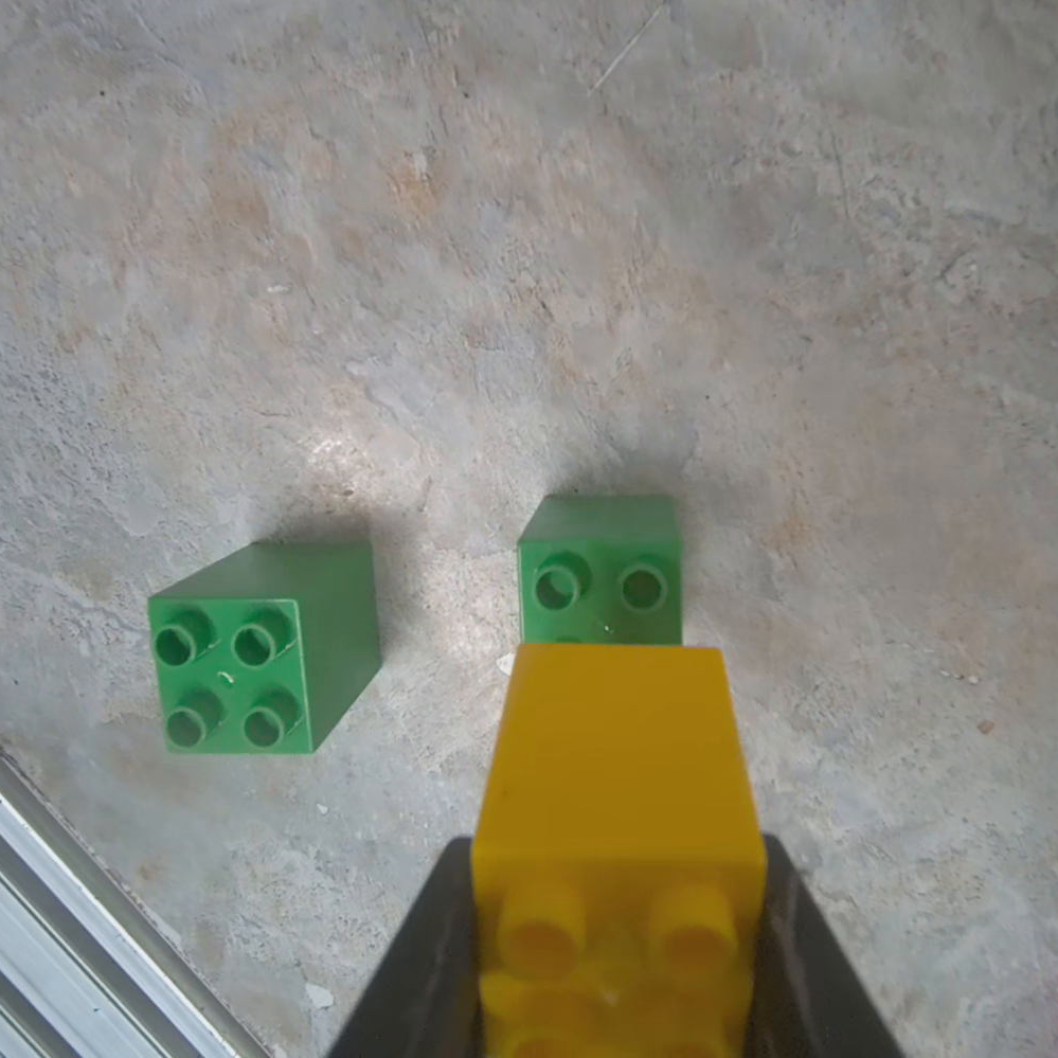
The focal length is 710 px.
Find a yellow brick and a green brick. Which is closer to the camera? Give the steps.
Yellow brick: pixel (619, 779), depth ≈ 8.5 cm
Green brick: pixel (603, 568), depth ≈ 14.4 cm
Comparison: 8.5 < 14.4
Closer to the camera: yellow brick
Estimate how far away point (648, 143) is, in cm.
16.3
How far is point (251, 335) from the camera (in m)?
0.17
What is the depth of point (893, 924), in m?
0.19
